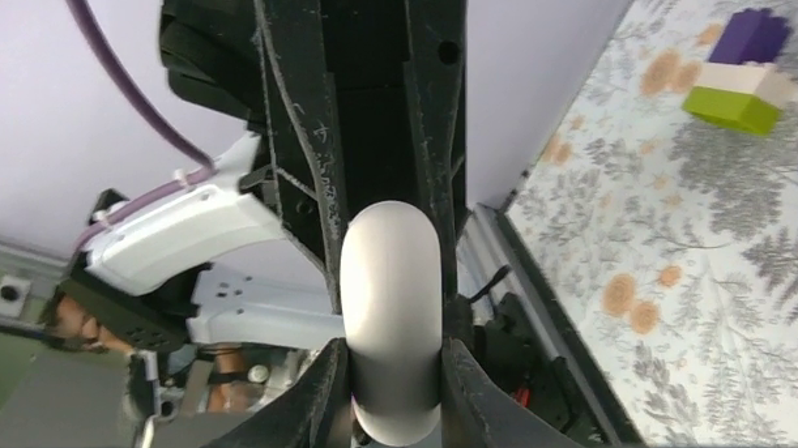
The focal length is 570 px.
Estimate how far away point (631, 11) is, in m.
0.61
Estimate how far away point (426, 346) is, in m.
0.13
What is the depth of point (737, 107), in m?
0.40
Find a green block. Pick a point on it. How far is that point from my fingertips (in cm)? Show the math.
Where the fingertips would meet: at (396, 347), depth ≈ 14.9 cm
Green block: at (734, 111), depth ≈ 40.0 cm
Forward = object depth - fingertip depth = 40.0 - 14.9 = 25.1 cm
Right of the fingertips ≈ 24.0 cm
Down from the fingertips ≈ -13.7 cm
Straight-line distance = sqrt(forward^2 + right^2 + down^2) = sqrt(25.1^2 + 24.0^2 + (-13.7)^2) = 37.3 cm
